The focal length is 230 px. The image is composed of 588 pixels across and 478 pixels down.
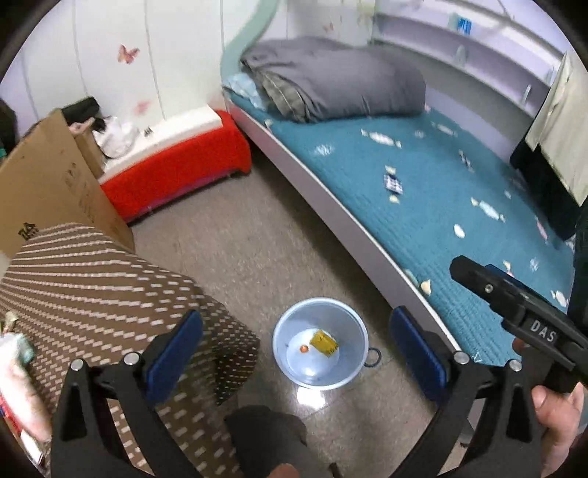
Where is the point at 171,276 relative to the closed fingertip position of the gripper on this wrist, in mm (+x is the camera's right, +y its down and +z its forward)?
(-107, -8, 44)

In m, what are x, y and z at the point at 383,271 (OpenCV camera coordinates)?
(0.227, 0.066, 0.550)

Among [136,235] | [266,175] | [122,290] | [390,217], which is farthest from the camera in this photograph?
[266,175]

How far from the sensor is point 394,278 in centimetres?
51.5

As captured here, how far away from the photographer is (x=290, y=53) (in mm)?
768

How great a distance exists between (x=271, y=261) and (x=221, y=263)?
0.221 m

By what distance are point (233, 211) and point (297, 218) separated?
0.327 metres

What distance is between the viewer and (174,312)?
0.142 metres

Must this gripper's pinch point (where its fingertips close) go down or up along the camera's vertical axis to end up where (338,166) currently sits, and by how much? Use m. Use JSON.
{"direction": "up", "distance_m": 0.281}

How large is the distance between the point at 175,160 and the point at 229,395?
1014 mm

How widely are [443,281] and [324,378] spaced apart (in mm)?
480

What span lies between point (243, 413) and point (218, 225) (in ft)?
3.039

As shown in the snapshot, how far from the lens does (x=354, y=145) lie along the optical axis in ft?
2.417

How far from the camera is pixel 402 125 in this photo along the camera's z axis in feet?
2.906

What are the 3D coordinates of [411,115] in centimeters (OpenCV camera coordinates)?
(64.3, -72.1, 98.0)

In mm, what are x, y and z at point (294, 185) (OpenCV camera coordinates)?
(-3, -225, 819)

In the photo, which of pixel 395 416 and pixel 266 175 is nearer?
pixel 395 416

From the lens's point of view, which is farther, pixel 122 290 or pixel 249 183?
pixel 249 183

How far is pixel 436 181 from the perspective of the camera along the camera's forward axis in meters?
0.649

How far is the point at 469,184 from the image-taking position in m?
0.663

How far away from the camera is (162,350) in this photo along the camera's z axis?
2.77 inches

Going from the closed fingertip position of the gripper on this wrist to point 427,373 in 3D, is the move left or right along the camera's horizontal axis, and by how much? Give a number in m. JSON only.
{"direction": "right", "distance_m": 0.051}

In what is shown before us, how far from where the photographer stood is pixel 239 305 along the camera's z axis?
2.789ft

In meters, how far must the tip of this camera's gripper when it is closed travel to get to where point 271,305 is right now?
0.757

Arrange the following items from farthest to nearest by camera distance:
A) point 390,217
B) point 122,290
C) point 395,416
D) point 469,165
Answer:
point 469,165
point 395,416
point 390,217
point 122,290

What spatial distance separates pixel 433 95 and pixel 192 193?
5.539ft

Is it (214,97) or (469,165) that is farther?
(214,97)
